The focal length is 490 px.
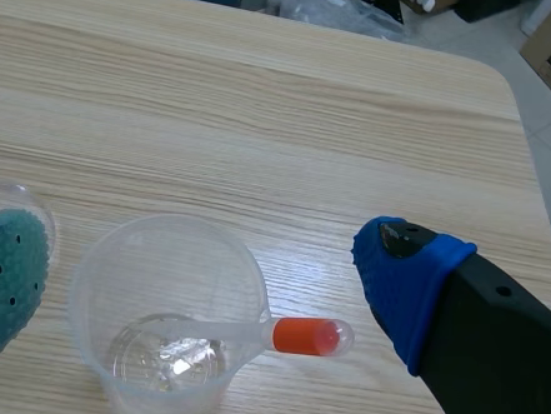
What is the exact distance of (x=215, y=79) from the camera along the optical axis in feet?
1.286

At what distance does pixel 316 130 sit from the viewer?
0.383 metres

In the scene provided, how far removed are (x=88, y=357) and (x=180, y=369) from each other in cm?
10.5

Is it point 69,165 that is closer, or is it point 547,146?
point 69,165

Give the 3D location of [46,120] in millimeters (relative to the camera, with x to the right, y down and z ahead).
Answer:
(-161, -61, 336)

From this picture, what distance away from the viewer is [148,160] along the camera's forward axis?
0.335 m

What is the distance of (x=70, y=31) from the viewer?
389mm

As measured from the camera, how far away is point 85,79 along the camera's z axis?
364 mm

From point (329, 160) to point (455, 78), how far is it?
0.171 metres

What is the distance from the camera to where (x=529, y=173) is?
1.326ft

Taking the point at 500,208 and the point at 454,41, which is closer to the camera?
the point at 500,208

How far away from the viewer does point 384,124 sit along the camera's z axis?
401 millimetres

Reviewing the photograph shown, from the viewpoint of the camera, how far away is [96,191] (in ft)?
1.023

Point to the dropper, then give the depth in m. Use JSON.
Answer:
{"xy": [305, 334], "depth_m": 0.163}

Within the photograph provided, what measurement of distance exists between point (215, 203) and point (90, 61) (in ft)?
0.523

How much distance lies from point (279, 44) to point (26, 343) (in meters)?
0.312

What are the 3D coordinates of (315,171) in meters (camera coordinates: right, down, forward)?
(0.029, -0.025, 0.359)

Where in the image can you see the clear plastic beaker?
(168,313)

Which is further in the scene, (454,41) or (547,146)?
(454,41)
